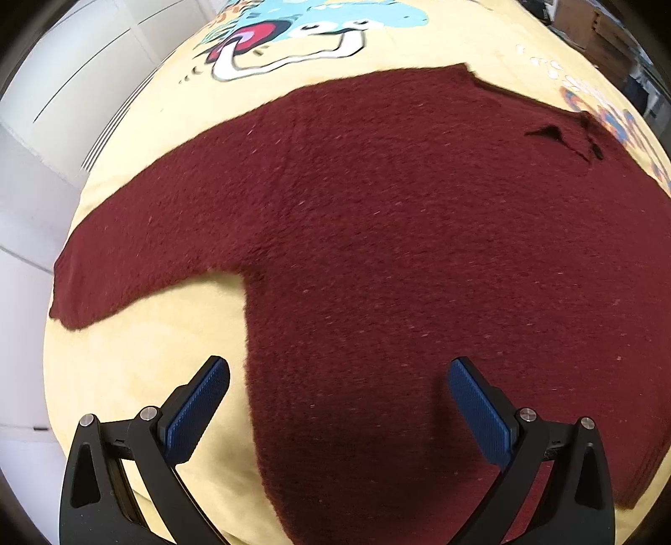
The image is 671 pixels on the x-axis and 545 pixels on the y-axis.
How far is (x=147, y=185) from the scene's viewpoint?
205 mm

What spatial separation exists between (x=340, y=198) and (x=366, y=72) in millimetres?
189

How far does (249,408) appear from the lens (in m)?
0.143

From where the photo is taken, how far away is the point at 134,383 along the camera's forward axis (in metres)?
0.167

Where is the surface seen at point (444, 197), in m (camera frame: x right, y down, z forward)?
(0.071, -0.057, 0.156)

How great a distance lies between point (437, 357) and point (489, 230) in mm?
89

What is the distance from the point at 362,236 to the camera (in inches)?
6.15

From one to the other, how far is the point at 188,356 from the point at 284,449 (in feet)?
0.317

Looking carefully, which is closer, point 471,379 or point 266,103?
point 471,379

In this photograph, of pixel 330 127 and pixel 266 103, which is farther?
pixel 266 103

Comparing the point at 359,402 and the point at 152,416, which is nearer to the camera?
the point at 152,416

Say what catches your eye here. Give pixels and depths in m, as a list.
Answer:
- yellow bedspread (139,369): 0.169 m
- dark red knitted sweater (399,234): 0.154 m

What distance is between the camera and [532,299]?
0.436 ft

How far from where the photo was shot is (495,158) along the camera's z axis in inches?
6.17

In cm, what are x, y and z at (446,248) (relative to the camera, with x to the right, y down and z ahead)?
(6.7, -2.1, 14.9)

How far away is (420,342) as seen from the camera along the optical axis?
0.139 meters

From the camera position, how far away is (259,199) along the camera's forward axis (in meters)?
0.169

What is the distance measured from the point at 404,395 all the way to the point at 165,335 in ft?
0.591
